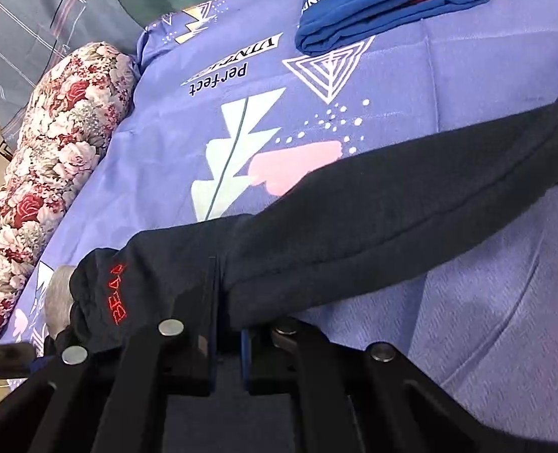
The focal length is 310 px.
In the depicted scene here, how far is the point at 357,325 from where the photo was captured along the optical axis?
15.9cm

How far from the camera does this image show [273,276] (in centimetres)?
10.2

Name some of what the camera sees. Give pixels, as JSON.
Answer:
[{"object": "dark pants", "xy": [358, 232]}]

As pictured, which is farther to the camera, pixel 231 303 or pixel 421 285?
pixel 421 285

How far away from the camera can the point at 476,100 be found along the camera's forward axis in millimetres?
167

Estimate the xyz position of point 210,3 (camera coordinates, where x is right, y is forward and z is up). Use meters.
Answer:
(-0.121, 0.486, 0.440)

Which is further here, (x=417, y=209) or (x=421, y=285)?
(x=421, y=285)

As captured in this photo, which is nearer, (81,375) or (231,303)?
(81,375)

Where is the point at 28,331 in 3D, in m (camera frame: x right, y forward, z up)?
(-0.390, 0.360, -0.190)

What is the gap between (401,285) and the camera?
155 millimetres

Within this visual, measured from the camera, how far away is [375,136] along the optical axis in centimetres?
20.9

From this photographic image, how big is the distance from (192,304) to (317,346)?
0.041m

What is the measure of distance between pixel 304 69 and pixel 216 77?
137 mm

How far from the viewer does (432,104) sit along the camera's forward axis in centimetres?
18.8

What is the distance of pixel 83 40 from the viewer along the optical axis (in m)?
0.613

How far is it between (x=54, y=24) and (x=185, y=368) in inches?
38.14

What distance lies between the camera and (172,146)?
0.376 m

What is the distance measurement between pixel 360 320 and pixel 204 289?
0.317 feet
